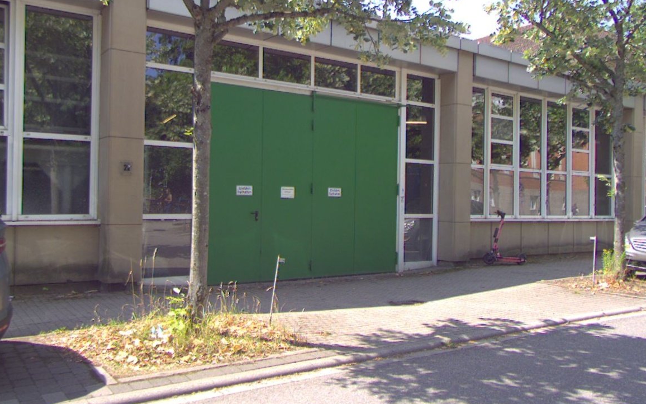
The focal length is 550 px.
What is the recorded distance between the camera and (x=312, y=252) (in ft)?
35.2

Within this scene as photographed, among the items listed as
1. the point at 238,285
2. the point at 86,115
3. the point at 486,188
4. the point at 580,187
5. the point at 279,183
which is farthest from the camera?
the point at 580,187

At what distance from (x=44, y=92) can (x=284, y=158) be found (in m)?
4.31

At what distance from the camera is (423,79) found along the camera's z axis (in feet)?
43.9

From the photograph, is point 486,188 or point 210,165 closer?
point 210,165

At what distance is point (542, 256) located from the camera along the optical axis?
1450cm

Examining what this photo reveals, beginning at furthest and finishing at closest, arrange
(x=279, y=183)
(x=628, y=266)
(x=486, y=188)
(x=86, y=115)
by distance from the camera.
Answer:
1. (x=486, y=188)
2. (x=628, y=266)
3. (x=279, y=183)
4. (x=86, y=115)

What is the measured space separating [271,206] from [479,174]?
6.02 metres

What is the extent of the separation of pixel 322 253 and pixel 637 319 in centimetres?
516

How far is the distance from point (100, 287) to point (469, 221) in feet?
28.9

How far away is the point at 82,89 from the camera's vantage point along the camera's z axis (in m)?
8.03

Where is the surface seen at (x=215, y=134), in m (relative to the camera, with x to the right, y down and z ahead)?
(-1.87, -1.13, 9.37)

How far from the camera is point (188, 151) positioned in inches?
209

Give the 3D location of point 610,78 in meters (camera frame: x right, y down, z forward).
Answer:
(5.13, -2.16, 10.73)

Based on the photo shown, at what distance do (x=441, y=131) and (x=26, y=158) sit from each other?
861 centimetres

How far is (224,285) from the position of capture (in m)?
8.84

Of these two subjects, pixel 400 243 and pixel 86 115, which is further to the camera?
pixel 400 243

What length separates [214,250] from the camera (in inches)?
370

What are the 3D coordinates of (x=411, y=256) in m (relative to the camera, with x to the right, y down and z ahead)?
(1.89, 1.14, 12.50)

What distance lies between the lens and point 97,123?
25.8 ft

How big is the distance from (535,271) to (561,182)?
5.40 meters

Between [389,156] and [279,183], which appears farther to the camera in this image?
[389,156]

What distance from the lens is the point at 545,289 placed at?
31.6ft
